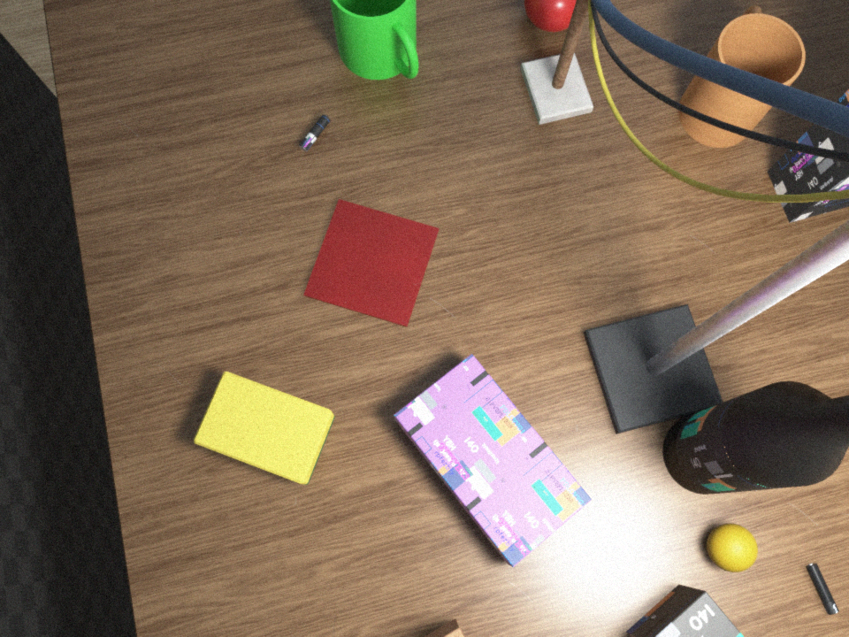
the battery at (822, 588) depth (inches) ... 27.1
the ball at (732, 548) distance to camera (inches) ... 26.3
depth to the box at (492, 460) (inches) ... 27.0
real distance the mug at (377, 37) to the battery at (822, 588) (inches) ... 26.4
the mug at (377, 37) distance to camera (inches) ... 29.9
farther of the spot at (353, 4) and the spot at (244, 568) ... spot at (353, 4)
